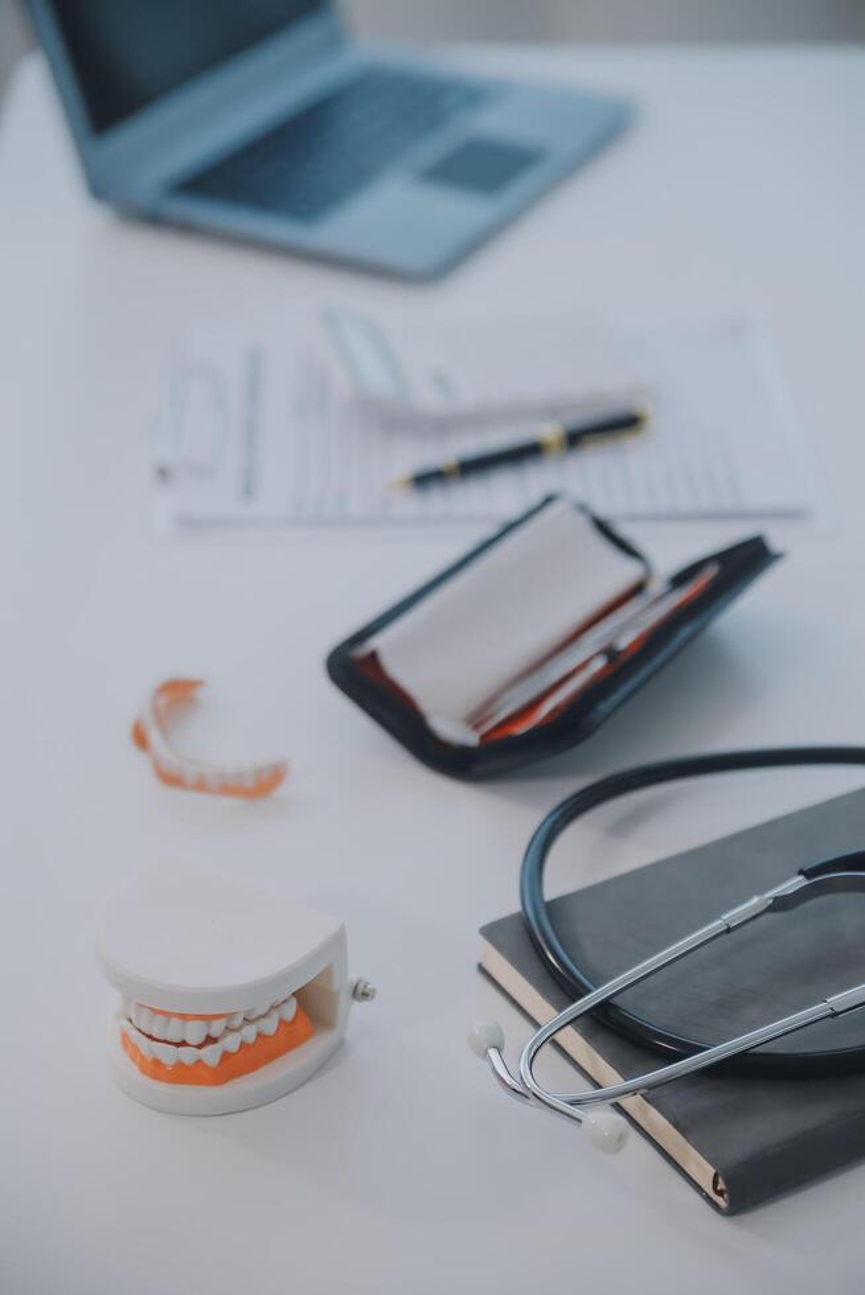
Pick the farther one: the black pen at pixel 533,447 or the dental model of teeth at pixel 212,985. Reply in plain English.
the black pen

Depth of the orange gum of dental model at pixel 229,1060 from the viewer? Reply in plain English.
Maybe 27.6 inches.

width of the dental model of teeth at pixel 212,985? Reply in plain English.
roughly 3.0 inches

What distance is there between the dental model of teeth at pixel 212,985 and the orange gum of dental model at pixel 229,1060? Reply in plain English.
I get 1.4 inches.

